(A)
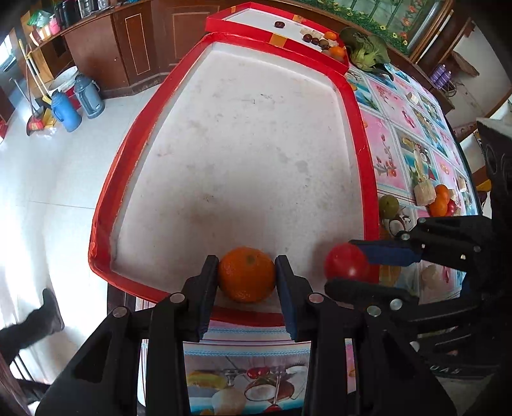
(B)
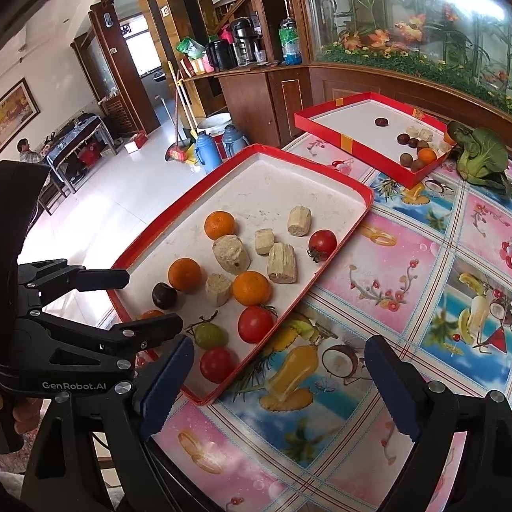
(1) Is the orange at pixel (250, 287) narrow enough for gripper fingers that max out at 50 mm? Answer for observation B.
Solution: Yes
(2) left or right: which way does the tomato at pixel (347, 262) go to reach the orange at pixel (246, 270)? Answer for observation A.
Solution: Left
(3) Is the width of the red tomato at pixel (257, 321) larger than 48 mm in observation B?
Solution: No
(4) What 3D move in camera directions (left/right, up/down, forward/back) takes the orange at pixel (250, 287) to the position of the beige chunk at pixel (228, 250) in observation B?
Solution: Left 26 mm; up 36 mm; forward 26 mm
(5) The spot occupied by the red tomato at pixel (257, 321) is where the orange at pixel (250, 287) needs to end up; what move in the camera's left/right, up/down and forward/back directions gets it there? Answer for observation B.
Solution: Right 7 mm; down 28 mm; back 13 mm
